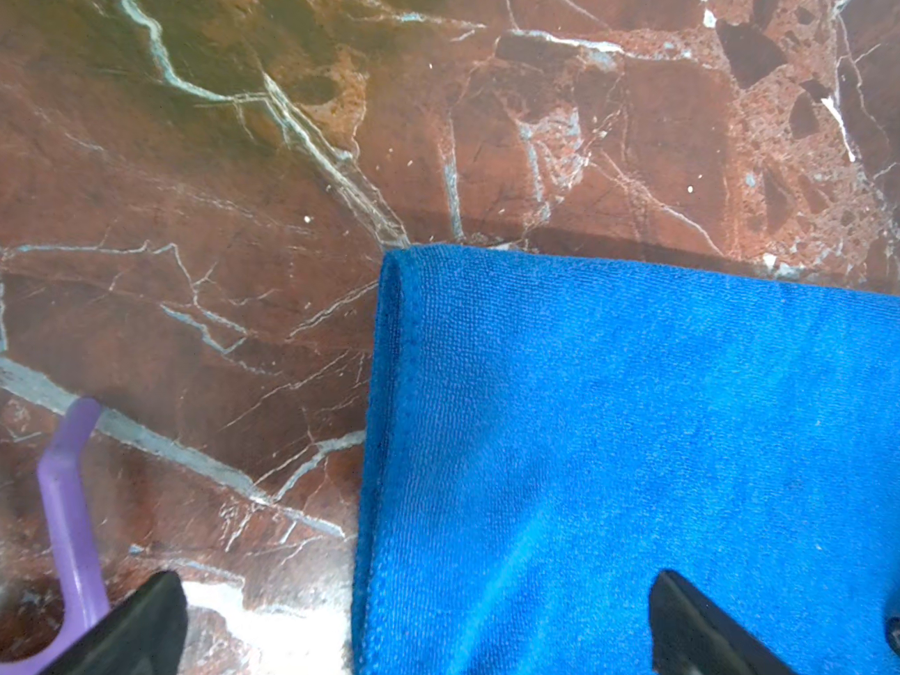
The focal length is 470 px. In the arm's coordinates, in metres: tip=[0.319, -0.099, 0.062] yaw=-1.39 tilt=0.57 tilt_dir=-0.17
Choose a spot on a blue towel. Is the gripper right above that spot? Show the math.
Blue towel: at (621, 419)
Where the gripper would land: (378, 524)
Offset right in the picture: about 0.081 m
Offset up in the picture: about 0.027 m
Picture right, in the arm's axes = (cos(yaw), sin(yaw)) = (cos(-1.39), sin(-1.39)) = (0.180, -0.984)
Picture up, in the arm's axes = (-sin(yaw), cos(yaw)) = (0.984, 0.180)
Move = offset right * picture right + offset up * picture up = 0.081 * (0.180, -0.984) + 0.027 * (0.984, 0.180) = (0.041, -0.075) m
New position = tip + move = (0.319, -0.099) + (0.041, -0.075) = (0.360, -0.174) m
Length of the move = sqrt(0.041^2 + (-0.075)^2) = 0.085 m
Lined up (within 0.02 m)? 0.085 >= 0.02, so no
